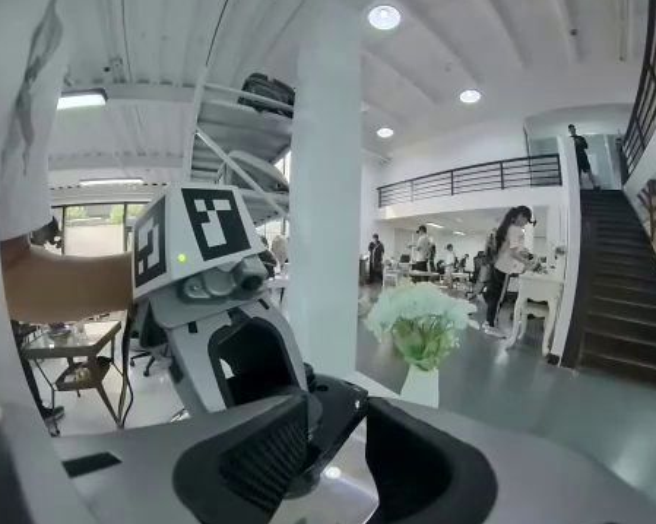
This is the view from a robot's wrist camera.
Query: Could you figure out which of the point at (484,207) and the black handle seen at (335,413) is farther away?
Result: The point at (484,207)
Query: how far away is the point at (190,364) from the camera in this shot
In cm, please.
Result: 11.9 cm
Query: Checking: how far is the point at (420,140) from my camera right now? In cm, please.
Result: 663.1 cm
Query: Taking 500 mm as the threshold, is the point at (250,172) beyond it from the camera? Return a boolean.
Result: True
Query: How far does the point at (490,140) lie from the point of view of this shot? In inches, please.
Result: 200.2 in
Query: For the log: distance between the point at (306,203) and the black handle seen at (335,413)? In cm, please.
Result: 83.4 cm
